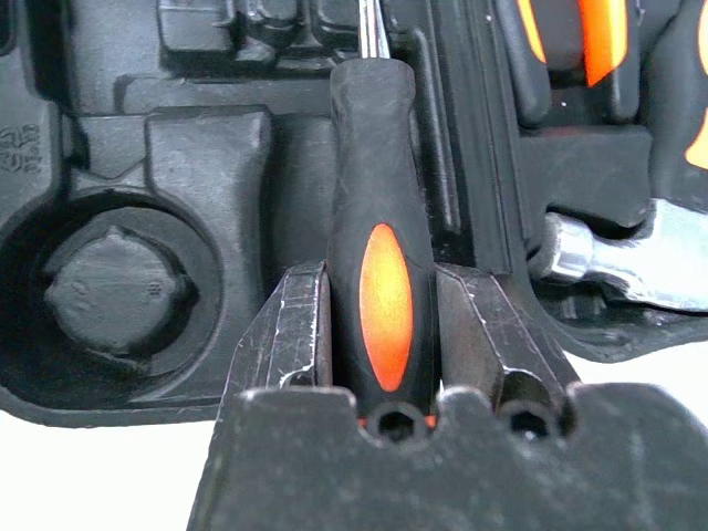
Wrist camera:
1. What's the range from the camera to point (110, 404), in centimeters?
9.9 centimeters.
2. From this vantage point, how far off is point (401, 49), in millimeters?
136 millimeters or so.
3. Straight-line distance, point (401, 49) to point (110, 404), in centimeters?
~12.7 centimeters
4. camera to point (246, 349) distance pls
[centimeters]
The camera is 6.4 centimeters from point (246, 349).
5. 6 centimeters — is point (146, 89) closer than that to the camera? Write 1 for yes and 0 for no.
0
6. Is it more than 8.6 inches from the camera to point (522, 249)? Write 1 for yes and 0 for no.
0
